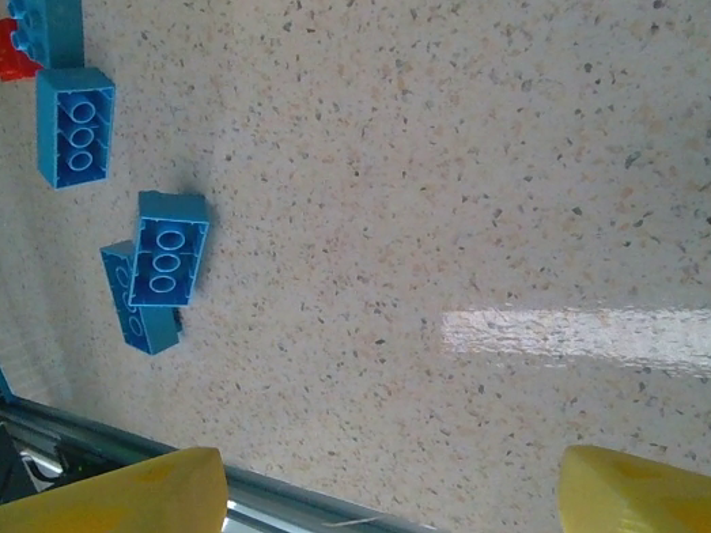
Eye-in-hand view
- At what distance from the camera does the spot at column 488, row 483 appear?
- 21.5cm.
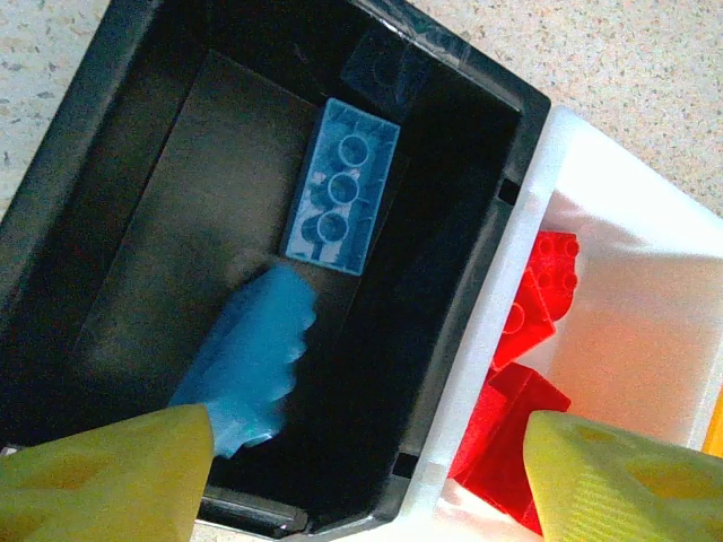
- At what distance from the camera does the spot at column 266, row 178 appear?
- 18.5cm.
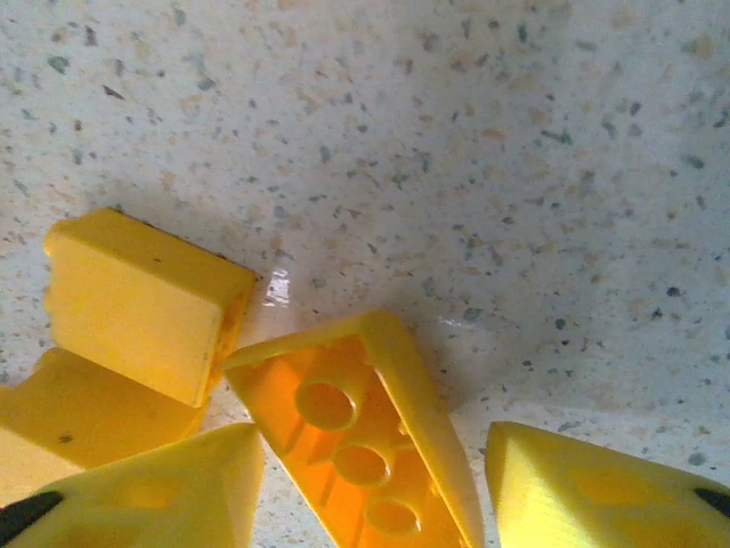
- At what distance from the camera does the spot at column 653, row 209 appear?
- 7.9cm.
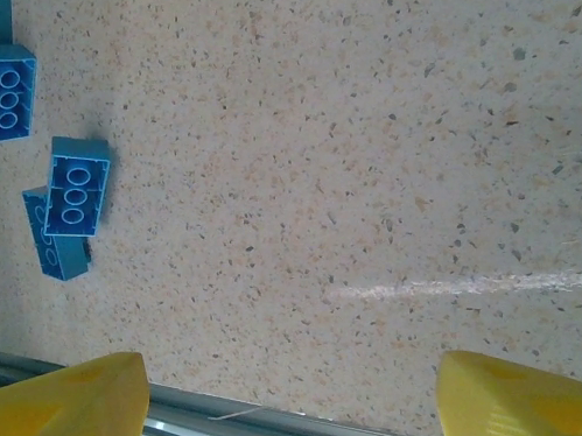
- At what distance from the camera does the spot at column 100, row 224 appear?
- 31.1cm.
